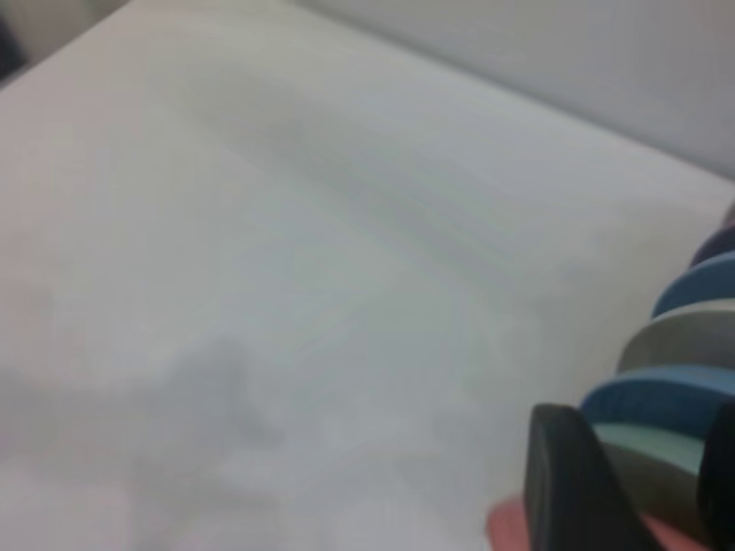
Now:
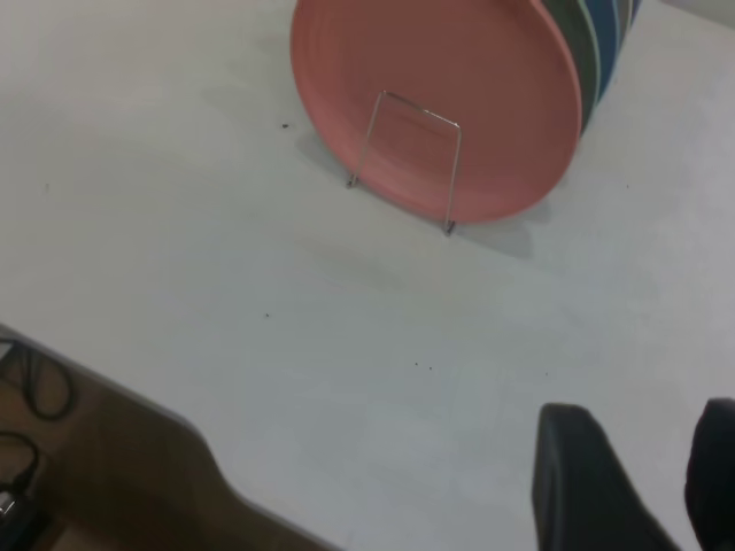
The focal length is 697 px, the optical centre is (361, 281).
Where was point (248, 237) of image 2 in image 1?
out of view
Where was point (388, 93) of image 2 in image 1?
out of view
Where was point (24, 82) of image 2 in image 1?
[190, 418]
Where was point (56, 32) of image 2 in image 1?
[236, 348]
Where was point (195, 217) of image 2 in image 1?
out of view
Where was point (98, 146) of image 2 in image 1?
[246, 528]
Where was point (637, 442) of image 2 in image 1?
out of view
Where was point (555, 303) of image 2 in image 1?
out of view
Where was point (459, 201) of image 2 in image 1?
out of view
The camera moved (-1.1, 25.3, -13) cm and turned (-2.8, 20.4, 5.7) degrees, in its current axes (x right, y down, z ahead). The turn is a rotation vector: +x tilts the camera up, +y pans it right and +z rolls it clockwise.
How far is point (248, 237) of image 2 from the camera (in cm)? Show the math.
Same point in image 1: out of view, so can't triangulate
Depth ~ 50.4 cm
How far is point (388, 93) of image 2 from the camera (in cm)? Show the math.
Same point in image 1: out of view, so can't triangulate
Depth ~ 47.9 cm
